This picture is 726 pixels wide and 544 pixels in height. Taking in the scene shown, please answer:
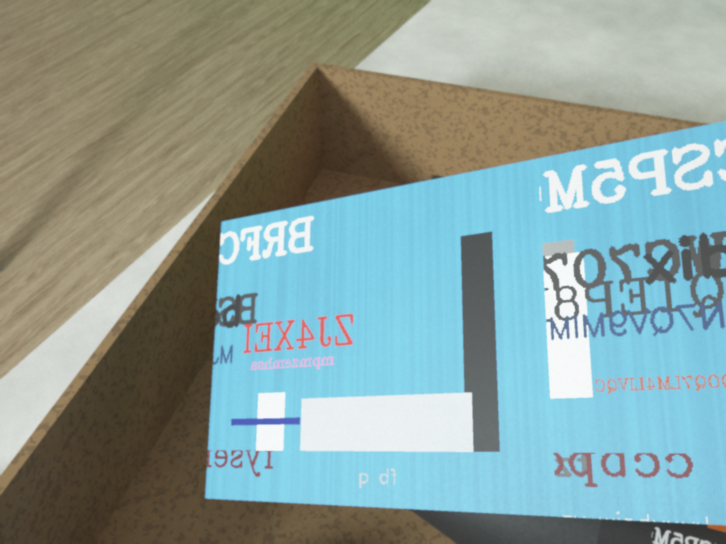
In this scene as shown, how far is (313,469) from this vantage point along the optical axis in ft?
0.665

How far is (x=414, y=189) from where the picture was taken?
0.205 meters

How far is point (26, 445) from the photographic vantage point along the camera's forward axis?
237mm

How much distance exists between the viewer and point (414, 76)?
566mm

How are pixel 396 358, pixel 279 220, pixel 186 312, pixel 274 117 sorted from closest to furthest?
pixel 396 358 < pixel 279 220 < pixel 186 312 < pixel 274 117

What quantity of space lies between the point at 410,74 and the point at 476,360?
422 millimetres

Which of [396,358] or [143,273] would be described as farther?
[143,273]

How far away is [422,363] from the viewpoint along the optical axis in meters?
0.192

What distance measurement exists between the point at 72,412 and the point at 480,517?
145 millimetres

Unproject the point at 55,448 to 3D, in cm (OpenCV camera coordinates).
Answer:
(-10.5, 6.0, 24.8)

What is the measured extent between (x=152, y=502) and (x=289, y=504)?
0.057 metres

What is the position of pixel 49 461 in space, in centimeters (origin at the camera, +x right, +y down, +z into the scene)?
(-10.6, 6.4, 24.6)

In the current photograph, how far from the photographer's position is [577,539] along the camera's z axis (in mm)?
238

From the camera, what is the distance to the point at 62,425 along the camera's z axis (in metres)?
0.248

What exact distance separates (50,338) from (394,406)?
0.243 meters

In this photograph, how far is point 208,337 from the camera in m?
0.352

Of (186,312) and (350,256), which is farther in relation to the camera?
(186,312)

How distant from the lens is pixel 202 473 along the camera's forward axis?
0.311 m

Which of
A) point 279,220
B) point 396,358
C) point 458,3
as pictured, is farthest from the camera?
point 458,3

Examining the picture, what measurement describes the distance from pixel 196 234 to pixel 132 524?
122 millimetres

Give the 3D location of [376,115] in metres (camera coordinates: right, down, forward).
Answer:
(0.008, -0.093, 0.432)

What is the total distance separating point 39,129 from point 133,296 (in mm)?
1903
